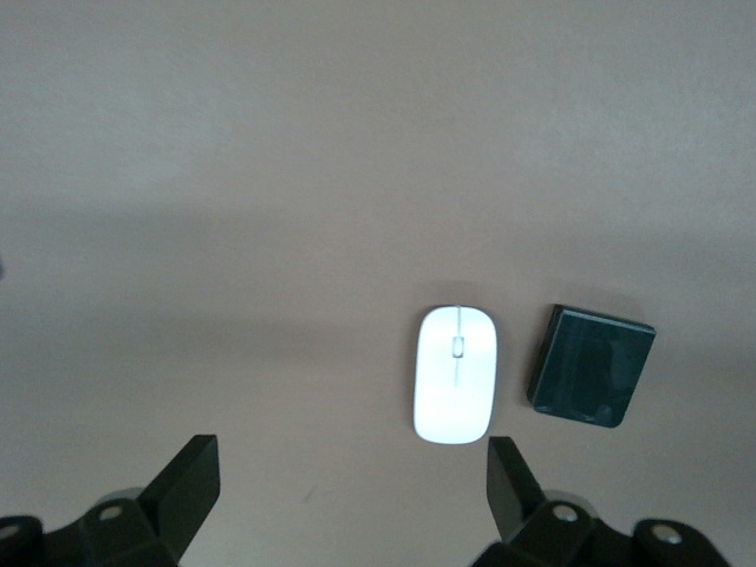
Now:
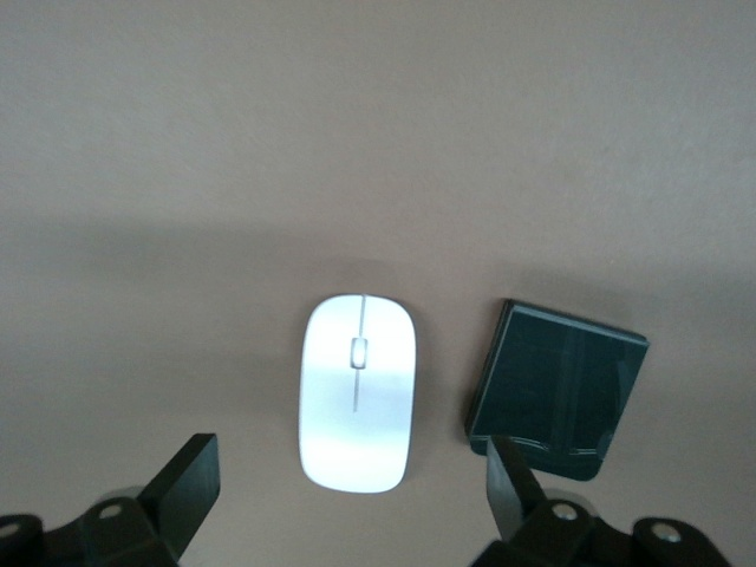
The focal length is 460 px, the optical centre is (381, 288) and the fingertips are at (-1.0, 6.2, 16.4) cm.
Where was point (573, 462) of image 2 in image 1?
[603, 415]
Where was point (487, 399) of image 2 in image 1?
[545, 375]
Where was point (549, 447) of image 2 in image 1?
[586, 405]
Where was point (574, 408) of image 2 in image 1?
[603, 379]
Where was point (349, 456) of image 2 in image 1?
[449, 418]
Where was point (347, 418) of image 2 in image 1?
[449, 392]
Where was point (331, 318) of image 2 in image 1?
[437, 323]
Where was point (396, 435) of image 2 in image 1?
[483, 403]
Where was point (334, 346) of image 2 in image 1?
[440, 343]
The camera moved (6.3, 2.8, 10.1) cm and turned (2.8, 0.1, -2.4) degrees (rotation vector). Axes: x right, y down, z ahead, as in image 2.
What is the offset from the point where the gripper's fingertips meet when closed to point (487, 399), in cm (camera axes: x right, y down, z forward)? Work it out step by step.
Same point in image 1: (545, 375)
Lens distortion: small
With the camera's turn undone = (545, 375) rotated by (-2.8, -0.1, 2.4) degrees = (542, 405)
Parallax in x = 542 - 487 = 55 px
Pixels from centre = 542 - 381 = 161 px
Depth = (focal length * move right - pixels from centre * move ahead) / parallax = (460 * 6.3 - 161 * 10.1) / 55 = (2898 - 1626.1) / 55 = 1271.9 / 55 = 23.1 cm
Right of the camera = (x - centre x) * depth / focal length = (487 - 381) * 23.1 / 460 = 5.3 cm
Down from the camera = (y - centre y) * depth / focal length = (399 - 288) * 23.1 / 460 = 5.6 cm
From the fingertips = (right, down, depth) - fingertips = (5.3, 5.6, 23.1) - (-1.0, 6.2, 16.4) = (6.3, -0.6, 6.7) cm
Is that point where the fingertips would close? no
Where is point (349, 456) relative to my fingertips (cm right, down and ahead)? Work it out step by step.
Same point in image 1: (449, 418)
Lens distortion: small
With the camera's turn undone = (449, 418) rotated by (-2.8, -0.1, 2.4) degrees = (443, 445)
Parallax in x = 443 - 349 = 94 px
Pixels from centre = 443 - 381 = 62 px
Depth = (focal length * move right - pixels from centre * move ahead) / parallax = (460 * 6.3 - 62 * 10.1) / 94 = (2898 - 626.2) / 94 = 2271.8 / 94 = 24.2 cm
Right of the camera = (x - centre x) * depth / focal length = (349 - 381) * 24.2 / 460 = -1.7 cm
Down from the camera = (y - centre y) * depth / focal length = (456 - 288) * 24.2 / 460 = 8.8 cm
From the fingertips = (right, down, depth) - fingertips = (-1.7, 8.8, 24.2) - (-1.0, 6.2, 16.4) = (-0.7, 2.6, 7.8) cm
Is that point where the fingertips would close? no
